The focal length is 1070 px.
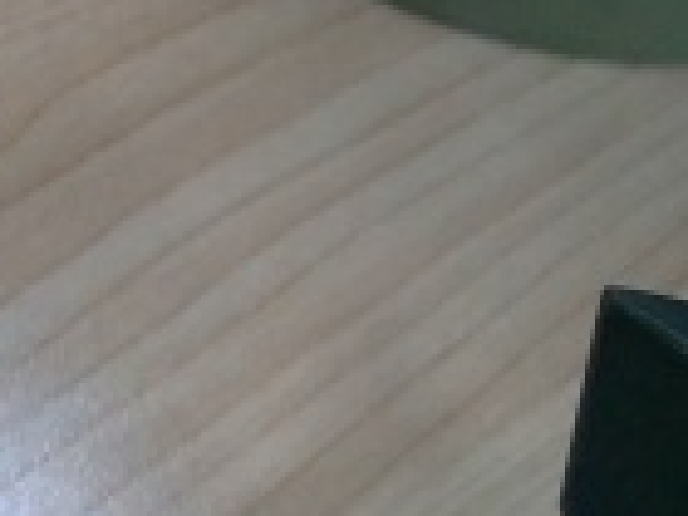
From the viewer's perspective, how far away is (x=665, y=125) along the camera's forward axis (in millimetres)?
185

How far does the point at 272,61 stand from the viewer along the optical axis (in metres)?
0.169

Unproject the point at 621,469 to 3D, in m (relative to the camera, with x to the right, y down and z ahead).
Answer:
(0.025, 0.020, 0.104)

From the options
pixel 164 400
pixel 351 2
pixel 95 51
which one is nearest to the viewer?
pixel 164 400

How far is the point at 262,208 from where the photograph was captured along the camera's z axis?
0.501ft

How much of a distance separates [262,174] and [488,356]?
0.040m

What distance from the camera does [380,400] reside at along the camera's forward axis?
14.1cm

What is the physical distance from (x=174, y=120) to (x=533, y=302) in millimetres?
57

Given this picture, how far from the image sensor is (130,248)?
142 mm

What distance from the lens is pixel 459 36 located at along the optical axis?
7.24 inches

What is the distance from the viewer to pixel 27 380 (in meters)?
0.126

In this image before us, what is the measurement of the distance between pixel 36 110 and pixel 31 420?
0.162 feet

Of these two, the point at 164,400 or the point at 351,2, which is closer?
the point at 164,400

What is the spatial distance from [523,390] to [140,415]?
0.051 metres

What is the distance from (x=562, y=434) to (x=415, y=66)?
6.4 centimetres

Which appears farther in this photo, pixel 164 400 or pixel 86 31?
pixel 86 31

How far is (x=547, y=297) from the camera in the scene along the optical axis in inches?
6.23

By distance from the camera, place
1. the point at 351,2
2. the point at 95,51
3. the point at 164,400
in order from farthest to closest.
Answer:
the point at 351,2 > the point at 95,51 > the point at 164,400

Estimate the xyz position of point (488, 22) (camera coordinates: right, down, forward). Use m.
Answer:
(0.021, -0.037, 0.183)

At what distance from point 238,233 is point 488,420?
0.136 ft

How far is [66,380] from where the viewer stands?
0.421ft

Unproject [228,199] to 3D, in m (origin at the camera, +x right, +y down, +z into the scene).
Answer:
(-0.017, -0.008, 0.152)
